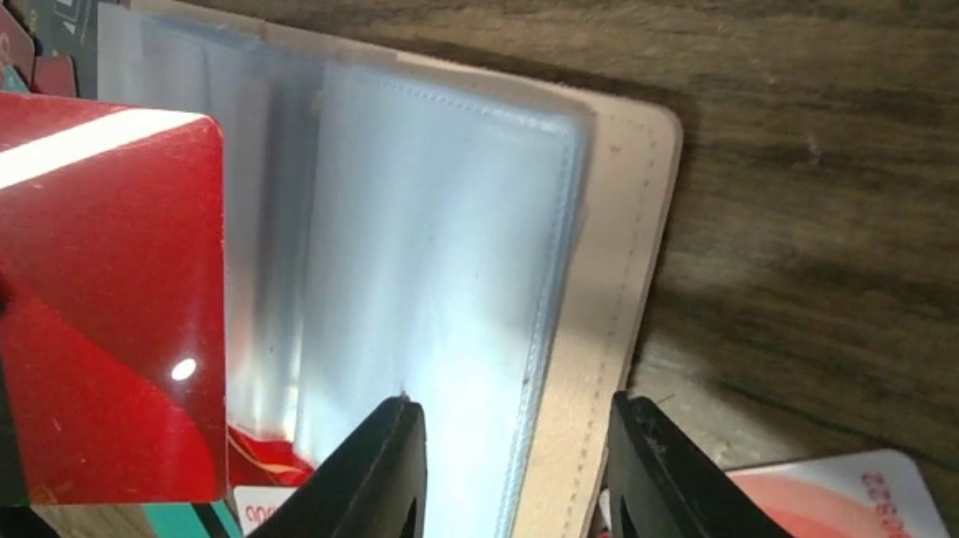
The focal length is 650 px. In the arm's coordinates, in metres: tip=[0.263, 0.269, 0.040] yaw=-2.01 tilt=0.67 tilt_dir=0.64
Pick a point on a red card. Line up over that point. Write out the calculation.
Red card: pixel (5, 45)
Spot straight below the gripper: (587, 385)
Offset right in the picture ≈ -0.239 m
Offset up in the picture ≈ 0.072 m
Picture right, in the arm's axes = (cos(yaw), sin(yaw)) = (cos(-2.01), sin(-2.01)) = (-0.425, -0.905)
Picture up, in the arm's axes = (-sin(yaw), cos(yaw)) = (0.905, -0.425)
Move = offset right × picture right + offset up × picture up = -0.239 × (-0.425, -0.905) + 0.072 × (0.905, -0.425) = (0.167, 0.186) m
Goal = tip + move = (0.263, 0.269) + (0.167, 0.186) = (0.430, 0.455) m
Length of the move = √(0.167² + 0.186²) = 0.250 m
Lined up before moving (within 0.02 m)? 0.250 ≥ 0.02, so no
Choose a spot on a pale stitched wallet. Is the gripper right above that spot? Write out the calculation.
Pale stitched wallet: pixel (451, 240)
Spot straight below the gripper: (587, 385)
Offset right in the picture ≈ -0.025 m
Offset up in the picture ≈ 0.023 m
Picture right, in the arm's axes = (cos(yaw), sin(yaw)) = (cos(-2.01), sin(-2.01)) = (-0.425, -0.905)
Picture up, in the arm's axes = (-sin(yaw), cos(yaw)) = (0.905, -0.425)
Move = offset right × picture right + offset up × picture up = -0.025 × (-0.425, -0.905) + 0.023 × (0.905, -0.425) = (0.031, 0.013) m
Goal = tip + move = (0.263, 0.269) + (0.031, 0.013) = (0.294, 0.282) m
Length of the move = √(0.031² + 0.013²) = 0.034 m
Lined up (within 0.02 m)? 0.034 ≥ 0.02, so no
